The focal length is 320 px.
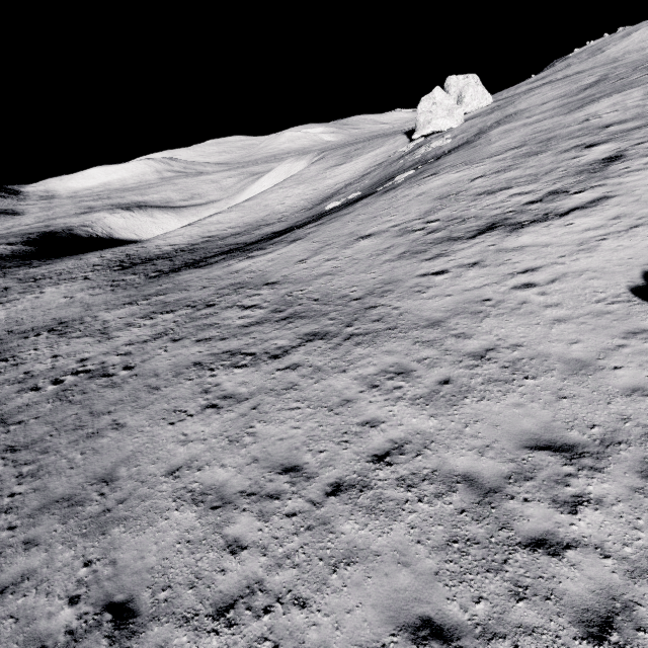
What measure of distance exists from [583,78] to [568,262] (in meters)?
46.7

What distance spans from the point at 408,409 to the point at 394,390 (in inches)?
32.3

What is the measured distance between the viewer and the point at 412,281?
13.8 metres

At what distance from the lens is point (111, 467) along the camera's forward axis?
9898 mm

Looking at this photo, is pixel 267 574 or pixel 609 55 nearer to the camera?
pixel 267 574

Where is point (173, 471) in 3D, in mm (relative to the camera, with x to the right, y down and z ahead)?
(-4213, 4128, 9078)

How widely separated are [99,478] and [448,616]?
9.74 meters

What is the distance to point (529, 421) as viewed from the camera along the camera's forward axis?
7.18 m

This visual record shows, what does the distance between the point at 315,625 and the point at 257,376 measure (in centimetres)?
751

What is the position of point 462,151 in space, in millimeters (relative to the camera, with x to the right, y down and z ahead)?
(12797, -15984, 30000)

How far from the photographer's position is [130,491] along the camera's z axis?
890 cm

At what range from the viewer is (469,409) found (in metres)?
7.92

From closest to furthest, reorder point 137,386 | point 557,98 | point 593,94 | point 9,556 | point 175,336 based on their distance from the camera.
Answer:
point 9,556 → point 137,386 → point 175,336 → point 593,94 → point 557,98

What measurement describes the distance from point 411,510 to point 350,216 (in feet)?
75.6

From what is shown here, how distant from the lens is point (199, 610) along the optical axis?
6012mm

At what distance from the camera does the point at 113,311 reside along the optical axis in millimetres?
24844

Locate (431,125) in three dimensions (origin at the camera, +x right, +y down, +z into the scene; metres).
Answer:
(15.58, -28.75, 46.81)

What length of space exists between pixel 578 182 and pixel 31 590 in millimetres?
24148

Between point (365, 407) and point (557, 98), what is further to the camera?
point (557, 98)

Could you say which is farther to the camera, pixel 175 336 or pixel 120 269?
pixel 120 269

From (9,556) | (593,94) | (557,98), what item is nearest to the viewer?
(9,556)

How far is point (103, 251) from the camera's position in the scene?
5694cm

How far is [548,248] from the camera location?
12352 mm
